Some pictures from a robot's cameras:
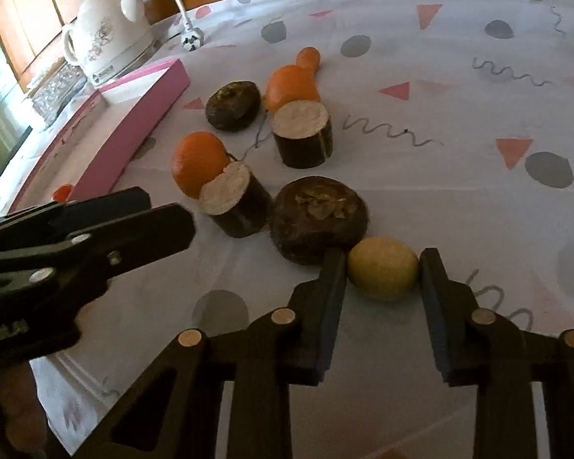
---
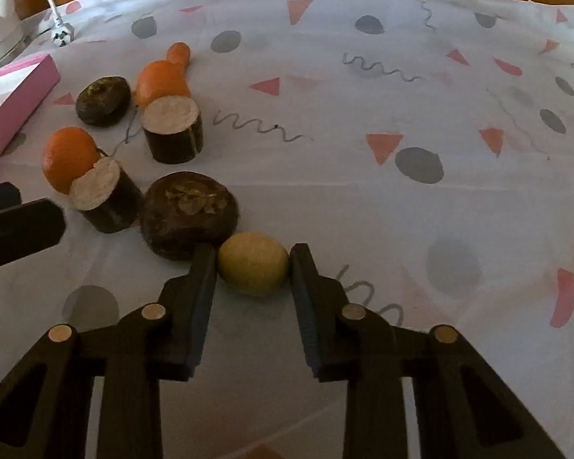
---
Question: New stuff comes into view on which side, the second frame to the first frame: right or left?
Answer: Left

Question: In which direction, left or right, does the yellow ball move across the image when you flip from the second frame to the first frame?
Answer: Right

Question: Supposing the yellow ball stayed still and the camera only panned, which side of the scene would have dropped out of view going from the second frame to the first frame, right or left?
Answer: Right

